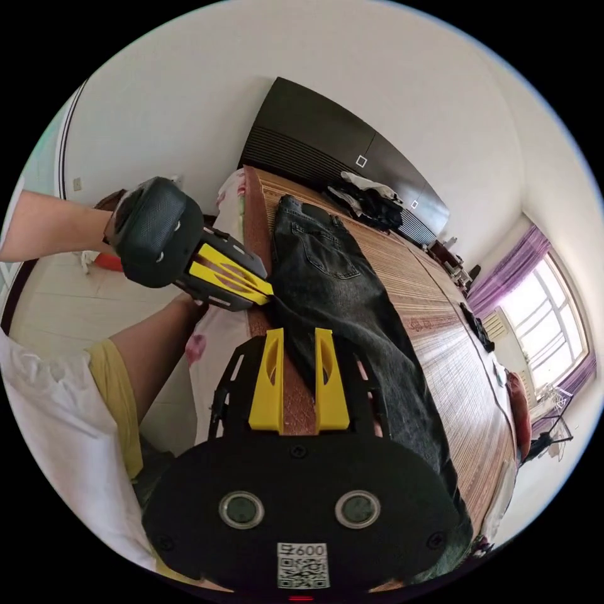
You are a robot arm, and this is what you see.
For this image, determine the depth of point 313,174. In centimetres, please. No need to be exact. -> 106 centimetres or so.
So how far away from us is point 452,288 in this picture? In centimetres, please. No need to be exact. -> Close to 130 centimetres.
Compare the depth of point 448,350 and point 418,188. Which is farther? -> Point 418,188 lies farther out.
How far away does point 301,238 sit from the point where this was shot? In centimetres, please. No need to be exact. -> Maybe 42 centimetres.
Distance of point 233,166 from camera < 40 centimetres? Reply YES or NO. -> NO.
Camera distance of point 453,274? In centimetres, please. No need to be exact. -> Its depth is about 182 centimetres.
